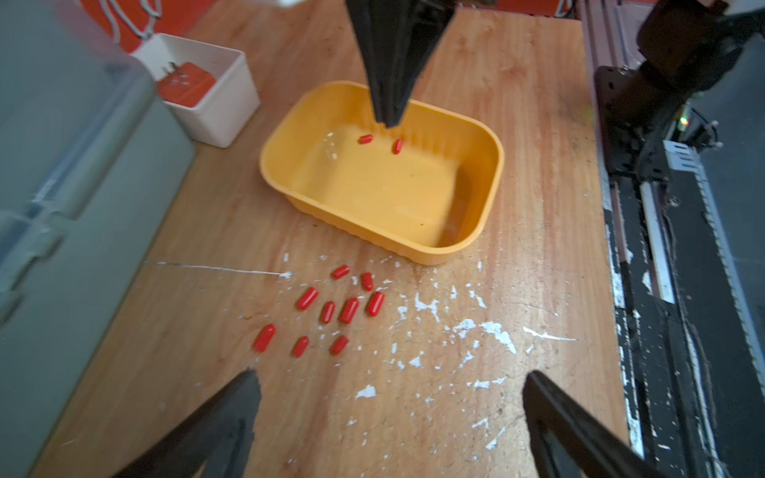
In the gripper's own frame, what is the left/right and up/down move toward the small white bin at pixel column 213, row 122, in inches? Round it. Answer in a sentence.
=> The in-plane displacement from the gripper axis to the small white bin at pixel column 213, row 122 amounts to 9 in left and 2 in up.
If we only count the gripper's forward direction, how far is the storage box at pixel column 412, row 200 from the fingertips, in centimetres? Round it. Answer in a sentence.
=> For the fingertips to be even with the storage box at pixel column 412, row 200, the arm must advance 25 cm.
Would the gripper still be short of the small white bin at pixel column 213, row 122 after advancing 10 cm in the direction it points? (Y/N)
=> Y
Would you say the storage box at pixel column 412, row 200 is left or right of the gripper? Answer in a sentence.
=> From the hand's current position, the storage box at pixel column 412, row 200 is to the right.
